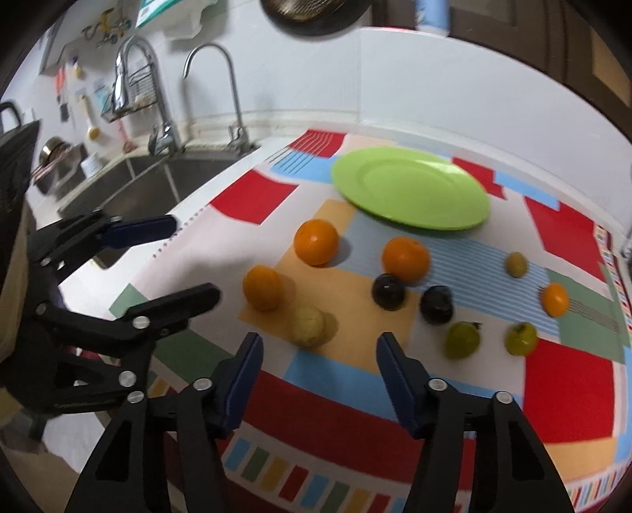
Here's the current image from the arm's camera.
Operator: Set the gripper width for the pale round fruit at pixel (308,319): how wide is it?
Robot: Around 2.3 centimetres across.
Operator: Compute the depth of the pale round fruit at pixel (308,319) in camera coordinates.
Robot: Roughly 15.6 centimetres from the viewpoint.
